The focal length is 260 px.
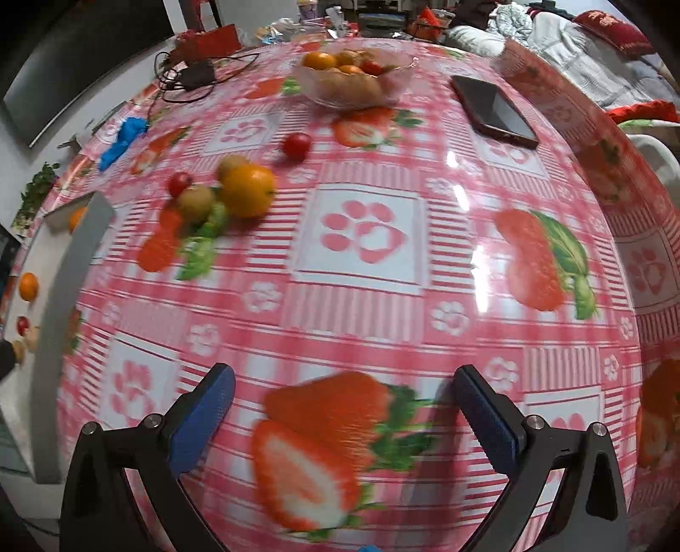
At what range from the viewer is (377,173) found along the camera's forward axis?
6.48 inches

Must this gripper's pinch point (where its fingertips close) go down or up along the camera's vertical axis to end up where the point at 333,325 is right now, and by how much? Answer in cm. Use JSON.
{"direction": "up", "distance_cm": 2.0}

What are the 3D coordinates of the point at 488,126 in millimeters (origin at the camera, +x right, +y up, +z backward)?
(135, 153, -180)

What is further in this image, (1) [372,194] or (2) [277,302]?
(1) [372,194]

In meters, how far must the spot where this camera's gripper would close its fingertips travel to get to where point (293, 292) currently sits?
0.044

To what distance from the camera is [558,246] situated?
5.26 inches

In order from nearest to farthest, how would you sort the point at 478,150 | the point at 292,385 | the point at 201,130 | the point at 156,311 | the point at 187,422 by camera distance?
the point at 187,422, the point at 292,385, the point at 156,311, the point at 478,150, the point at 201,130

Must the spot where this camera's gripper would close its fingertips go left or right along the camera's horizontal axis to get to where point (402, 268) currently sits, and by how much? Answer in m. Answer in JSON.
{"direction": "right", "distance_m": 0.030}

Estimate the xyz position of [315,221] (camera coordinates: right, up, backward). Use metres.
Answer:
(-0.016, 0.040, -0.149)

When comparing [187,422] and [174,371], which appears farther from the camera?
[174,371]

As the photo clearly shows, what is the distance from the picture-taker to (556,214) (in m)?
0.145

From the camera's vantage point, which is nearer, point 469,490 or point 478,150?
point 469,490

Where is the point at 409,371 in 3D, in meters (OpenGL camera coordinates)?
(0.030, -0.037, -0.112)

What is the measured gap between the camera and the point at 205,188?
14.6 centimetres

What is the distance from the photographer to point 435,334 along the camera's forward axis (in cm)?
11.8

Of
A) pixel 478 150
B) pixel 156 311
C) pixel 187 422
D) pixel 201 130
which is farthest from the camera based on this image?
pixel 201 130

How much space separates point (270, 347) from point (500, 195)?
177 millimetres

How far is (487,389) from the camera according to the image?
0.083 m

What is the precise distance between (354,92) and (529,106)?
10.36 inches

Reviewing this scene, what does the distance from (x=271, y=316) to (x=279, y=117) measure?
202 millimetres

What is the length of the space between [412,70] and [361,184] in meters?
0.143

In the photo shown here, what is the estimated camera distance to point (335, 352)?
0.386 ft

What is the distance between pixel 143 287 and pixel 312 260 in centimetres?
12.1

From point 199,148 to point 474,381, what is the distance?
0.286 meters

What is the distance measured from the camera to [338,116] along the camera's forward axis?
203mm

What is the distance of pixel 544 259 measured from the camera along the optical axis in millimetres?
131

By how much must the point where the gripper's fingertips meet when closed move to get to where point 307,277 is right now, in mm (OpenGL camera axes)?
(-19, 43, -5)
